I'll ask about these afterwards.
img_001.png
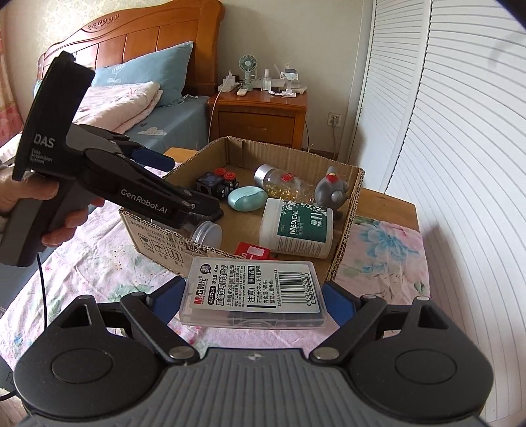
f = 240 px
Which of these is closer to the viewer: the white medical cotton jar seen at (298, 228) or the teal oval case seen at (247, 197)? The white medical cotton jar
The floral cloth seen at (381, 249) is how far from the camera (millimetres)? About 326 mm
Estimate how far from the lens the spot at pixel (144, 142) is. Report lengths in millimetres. About 793 mm
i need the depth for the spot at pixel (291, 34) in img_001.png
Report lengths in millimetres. About 1072 mm
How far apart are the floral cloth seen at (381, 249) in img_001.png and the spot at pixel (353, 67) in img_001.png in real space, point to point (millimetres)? About 1322 mm
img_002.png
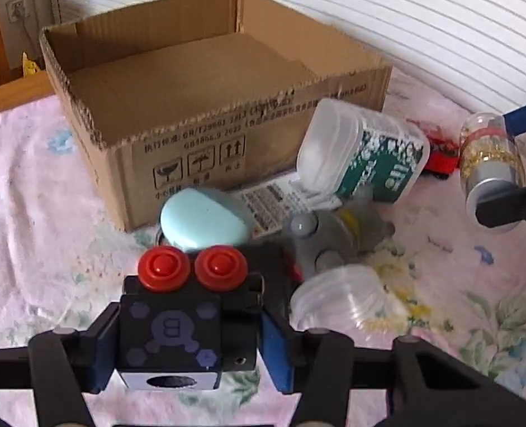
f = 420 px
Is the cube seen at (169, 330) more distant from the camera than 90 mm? Yep
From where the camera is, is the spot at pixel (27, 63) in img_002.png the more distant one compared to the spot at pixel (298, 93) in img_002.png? Yep
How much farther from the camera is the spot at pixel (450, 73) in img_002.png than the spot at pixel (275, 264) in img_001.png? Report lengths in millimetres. 427 mm
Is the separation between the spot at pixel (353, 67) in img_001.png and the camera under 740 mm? Nope
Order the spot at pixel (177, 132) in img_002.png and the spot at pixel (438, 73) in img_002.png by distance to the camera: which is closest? The spot at pixel (177, 132) in img_002.png
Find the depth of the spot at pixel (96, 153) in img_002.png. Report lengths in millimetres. About 234 mm
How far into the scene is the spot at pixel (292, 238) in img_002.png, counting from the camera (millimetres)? About 253 mm
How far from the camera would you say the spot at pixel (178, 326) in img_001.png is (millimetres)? About 246 mm
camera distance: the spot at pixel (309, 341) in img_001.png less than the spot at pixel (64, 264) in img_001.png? Yep
